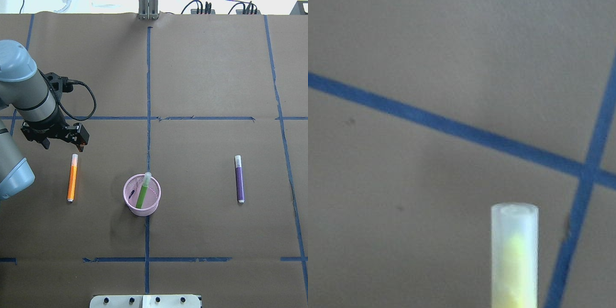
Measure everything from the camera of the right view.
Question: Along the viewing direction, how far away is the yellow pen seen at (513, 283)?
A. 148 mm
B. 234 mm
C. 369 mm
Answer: A

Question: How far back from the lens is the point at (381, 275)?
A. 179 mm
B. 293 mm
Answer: B

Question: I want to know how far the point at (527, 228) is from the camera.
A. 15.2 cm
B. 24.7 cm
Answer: A

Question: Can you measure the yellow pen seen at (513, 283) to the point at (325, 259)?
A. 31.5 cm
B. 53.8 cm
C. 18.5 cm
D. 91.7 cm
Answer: C

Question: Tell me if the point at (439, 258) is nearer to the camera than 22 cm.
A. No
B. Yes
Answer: A

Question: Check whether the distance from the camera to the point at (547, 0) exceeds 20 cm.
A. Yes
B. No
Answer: A

